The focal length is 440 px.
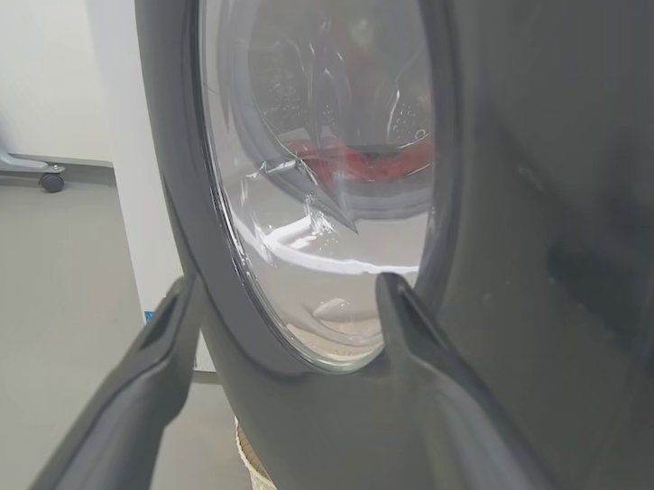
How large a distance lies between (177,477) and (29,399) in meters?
0.240

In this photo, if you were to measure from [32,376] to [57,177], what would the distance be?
651 mm

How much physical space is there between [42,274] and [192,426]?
44.9cm

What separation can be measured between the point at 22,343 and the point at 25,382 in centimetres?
8.3

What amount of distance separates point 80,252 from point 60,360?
0.911ft

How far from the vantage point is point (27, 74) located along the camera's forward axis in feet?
3.076

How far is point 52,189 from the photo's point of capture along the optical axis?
103.6 centimetres

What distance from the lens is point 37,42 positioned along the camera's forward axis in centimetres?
89.5

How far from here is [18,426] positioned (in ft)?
1.758

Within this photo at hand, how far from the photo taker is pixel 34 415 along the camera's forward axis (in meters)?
0.551

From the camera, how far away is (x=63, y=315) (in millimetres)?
701

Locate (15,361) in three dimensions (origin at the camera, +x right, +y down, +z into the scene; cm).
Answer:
(-45.2, 17.3, 61.6)

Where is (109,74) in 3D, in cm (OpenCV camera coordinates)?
(-20.6, -16.2, 39.2)

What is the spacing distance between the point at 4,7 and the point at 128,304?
0.728m

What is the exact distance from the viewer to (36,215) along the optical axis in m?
0.933

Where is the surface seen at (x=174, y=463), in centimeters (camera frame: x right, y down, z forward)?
(-17.7, 25.5, 52.2)

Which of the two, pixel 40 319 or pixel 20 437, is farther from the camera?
pixel 40 319

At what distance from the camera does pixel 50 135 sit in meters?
1.031

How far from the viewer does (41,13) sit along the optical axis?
2.819ft
